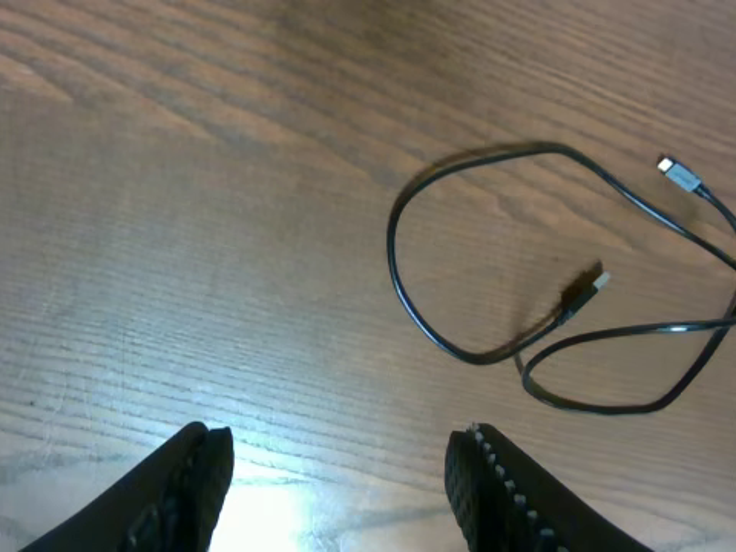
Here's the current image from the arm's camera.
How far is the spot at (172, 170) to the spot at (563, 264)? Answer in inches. about 9.4in
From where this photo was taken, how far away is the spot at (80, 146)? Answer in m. about 0.247m
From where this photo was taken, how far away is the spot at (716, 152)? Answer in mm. about 335mm
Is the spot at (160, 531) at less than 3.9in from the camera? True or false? true
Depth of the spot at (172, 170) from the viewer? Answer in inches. about 10.2in
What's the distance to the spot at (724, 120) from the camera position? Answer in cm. about 33.4cm
